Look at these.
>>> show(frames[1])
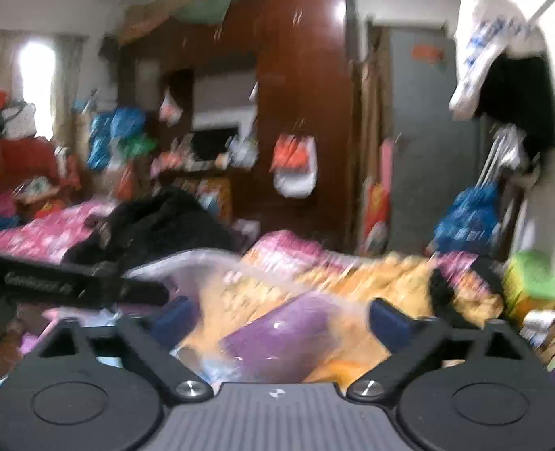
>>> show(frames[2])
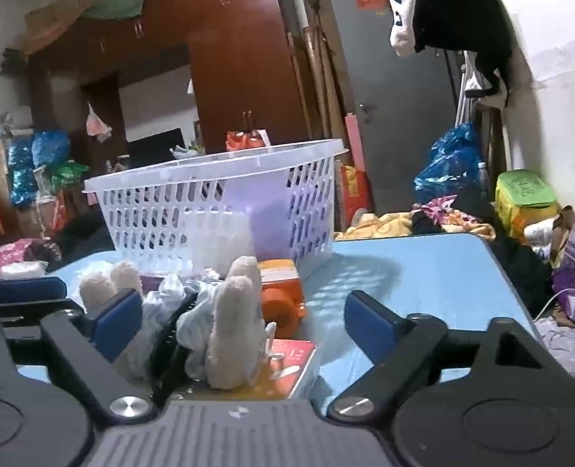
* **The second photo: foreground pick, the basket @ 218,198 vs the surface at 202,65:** The basket @ 218,198.
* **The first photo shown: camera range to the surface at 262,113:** 2.38 m.
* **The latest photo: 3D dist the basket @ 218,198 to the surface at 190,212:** 0.04 m.
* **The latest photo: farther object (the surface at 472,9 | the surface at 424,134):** The surface at 424,134.
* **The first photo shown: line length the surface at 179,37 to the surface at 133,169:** 1.42 m.
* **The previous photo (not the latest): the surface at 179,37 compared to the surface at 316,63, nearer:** The surface at 316,63.
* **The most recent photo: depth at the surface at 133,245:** 0.40 m.
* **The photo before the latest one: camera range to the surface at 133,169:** 2.71 m.
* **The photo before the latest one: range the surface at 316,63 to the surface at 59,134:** 2.80 m.
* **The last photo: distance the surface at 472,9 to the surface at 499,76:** 0.26 m.
